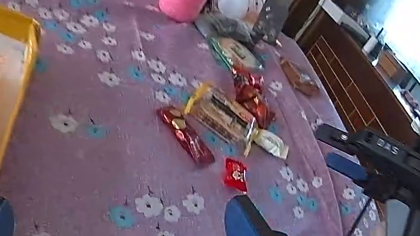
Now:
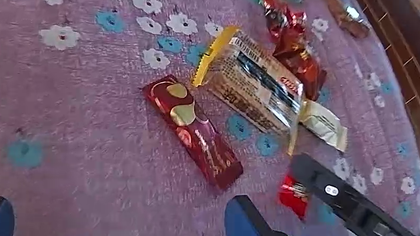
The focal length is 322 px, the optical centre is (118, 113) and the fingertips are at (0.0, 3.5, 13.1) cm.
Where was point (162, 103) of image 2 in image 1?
[167, 117]
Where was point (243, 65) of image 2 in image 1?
[214, 103]
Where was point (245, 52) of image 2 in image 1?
[216, 96]
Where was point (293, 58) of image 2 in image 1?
[248, 102]
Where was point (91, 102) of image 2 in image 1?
[129, 113]
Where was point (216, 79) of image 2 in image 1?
[198, 110]
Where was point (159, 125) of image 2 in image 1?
[165, 128]
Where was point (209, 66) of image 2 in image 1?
[194, 103]
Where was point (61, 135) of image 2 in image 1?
[114, 126]
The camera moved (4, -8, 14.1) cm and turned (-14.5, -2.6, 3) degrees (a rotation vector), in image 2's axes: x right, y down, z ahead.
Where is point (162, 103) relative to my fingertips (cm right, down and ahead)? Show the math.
Same point in image 1: (167, 117)
Lens distortion: small
Corrected for the turn = (167, 117) rotated by (14.5, 2.6, -3) degrees = (182, 31)
Parallax in y = 31 − 103 = -72 px
Pixels from centre = 31 − 113 = -82 px
Depth = (focal length × move down − pixels from centre × move ahead) / parallax = (322 × (-8) − (-82) × 14.1) / (-72) = (-2576 − (-1156.2)) / (-72) = -1419.8 / (-72) = 19.7 cm
Right of the camera = (x − centre x) × depth / focal length = (162 − 118) × 19.7 / 322 = 2.7 cm
Down from the camera = (y − centre y) × depth / focal length = (103 − 113) × 19.7 / 322 = -0.6 cm
From the fingertips = (right, down, depth) − fingertips = (2.7, -0.6, 19.7) − (0.0, 3.5, 13.1) = (2.7, -4.1, 6.6) cm
Between the fingers? no
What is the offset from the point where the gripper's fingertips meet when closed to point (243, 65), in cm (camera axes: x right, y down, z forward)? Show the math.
Same point in image 1: (214, 103)
Lens distortion: small
Corrected for the turn = (214, 103) rotated by (14.5, 2.6, -3) degrees = (232, 12)
Parallax in y = 12 − 65 = -53 px
Pixels from centre = 12 − 113 = -101 px
Depth = (focal length × move down − pixels from centre × move ahead) / parallax = (322 × (-8) − (-101) × 14.1) / (-53) = (-2576 − (-1424.1)) / (-53) = -1151.9 / (-53) = 21.7 cm
Right of the camera ≈ 8.9 cm
Down from the camera ≈ -3.5 cm
From the fingertips = (right, down, depth) − fingertips = (8.9, -3.5, 21.7) − (0.0, 3.5, 13.1) = (8.9, -7.0, 8.6) cm
Between the fingers? no
